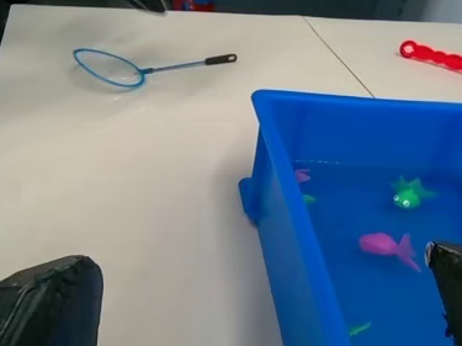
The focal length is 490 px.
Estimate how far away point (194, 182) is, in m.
0.39
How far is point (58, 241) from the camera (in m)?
0.33
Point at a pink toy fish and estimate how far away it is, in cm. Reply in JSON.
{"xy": [377, 243], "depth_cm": 32.0}
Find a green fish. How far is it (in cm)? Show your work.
Position in the image: (410, 191)
Endpoints: (398, 181), (419, 203)
Apparent size = √((419 - 398)² + (203 - 181)²) = 30 px
Real size ≈ 2.4 cm
Depth = focal length · real size / apparent size = 490 · 2.4 / 30 = 39.2 cm
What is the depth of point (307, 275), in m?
0.21
